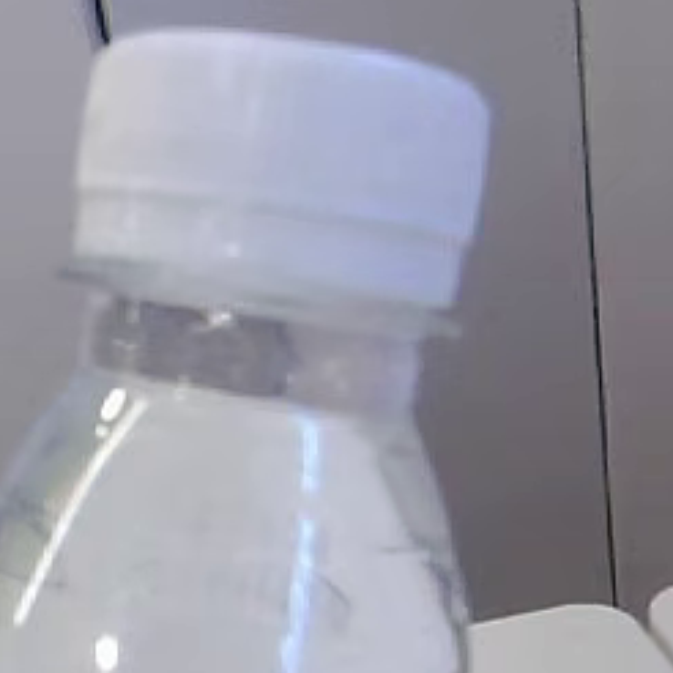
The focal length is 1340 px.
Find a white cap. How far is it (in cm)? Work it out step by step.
Position in the image: (269, 165)
Endpoints: (262, 295), (299, 40)
Apparent size = sqrt((299 - 262)^2 + (295 - 40)^2) = 258 px
True size ≈ 1.8 cm
Distance = focal length * true size / apparent size = 1340 * 1.8 / 258 = 9.3 cm
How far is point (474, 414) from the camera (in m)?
1.374
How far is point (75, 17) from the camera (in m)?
1.175
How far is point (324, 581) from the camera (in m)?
0.099
